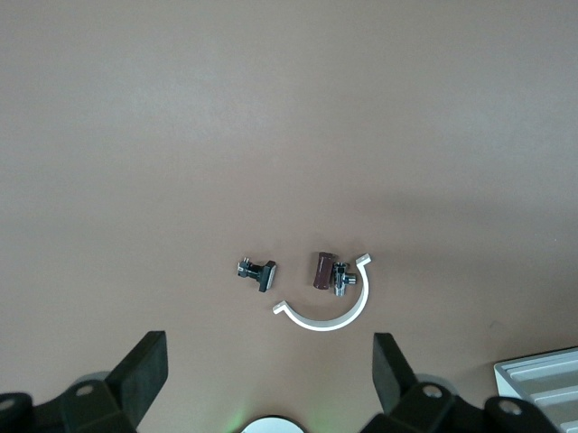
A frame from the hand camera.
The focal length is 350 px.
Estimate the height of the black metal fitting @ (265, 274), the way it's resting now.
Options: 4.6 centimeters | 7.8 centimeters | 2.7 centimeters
2.7 centimeters
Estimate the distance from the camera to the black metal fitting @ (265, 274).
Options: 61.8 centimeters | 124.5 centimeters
61.8 centimeters
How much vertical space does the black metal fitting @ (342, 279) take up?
1.8 centimeters
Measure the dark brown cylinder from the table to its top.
2.7 centimeters
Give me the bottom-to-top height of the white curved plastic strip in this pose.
2.5 centimeters
